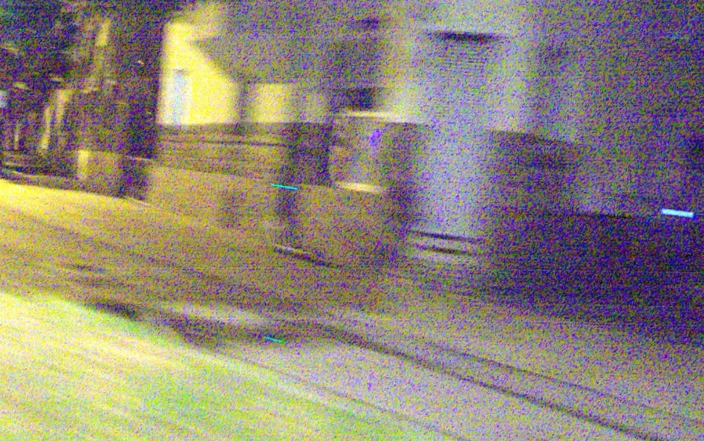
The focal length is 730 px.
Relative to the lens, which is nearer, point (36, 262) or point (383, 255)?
point (36, 262)

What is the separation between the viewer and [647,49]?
44.9ft

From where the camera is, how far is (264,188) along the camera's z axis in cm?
1401

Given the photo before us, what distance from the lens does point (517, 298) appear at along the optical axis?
1130 centimetres

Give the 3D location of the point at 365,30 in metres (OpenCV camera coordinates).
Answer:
(0.22, -3.01, 12.03)

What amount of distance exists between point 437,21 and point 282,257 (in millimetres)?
4357

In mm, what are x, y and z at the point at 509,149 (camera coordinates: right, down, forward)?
(2290, -1022, 11229)

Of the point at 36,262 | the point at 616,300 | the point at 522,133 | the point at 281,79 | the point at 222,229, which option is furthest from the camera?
the point at 222,229

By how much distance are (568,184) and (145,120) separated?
1475cm

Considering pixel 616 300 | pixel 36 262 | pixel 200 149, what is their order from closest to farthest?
pixel 36 262, pixel 616 300, pixel 200 149

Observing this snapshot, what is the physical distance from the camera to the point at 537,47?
11.3 m

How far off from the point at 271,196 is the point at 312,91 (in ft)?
6.69

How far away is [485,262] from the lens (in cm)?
1127

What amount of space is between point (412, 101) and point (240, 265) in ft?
11.6

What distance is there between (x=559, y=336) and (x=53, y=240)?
774 centimetres

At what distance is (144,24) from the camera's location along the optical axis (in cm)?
652

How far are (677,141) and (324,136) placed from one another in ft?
22.2

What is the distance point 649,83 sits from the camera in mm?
13816

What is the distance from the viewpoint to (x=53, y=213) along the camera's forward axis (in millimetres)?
15794

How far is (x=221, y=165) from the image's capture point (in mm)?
15614

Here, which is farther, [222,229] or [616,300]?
[222,229]

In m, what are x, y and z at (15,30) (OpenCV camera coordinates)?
(-2.46, -1.33, 5.01)

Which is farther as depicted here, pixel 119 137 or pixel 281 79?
pixel 119 137
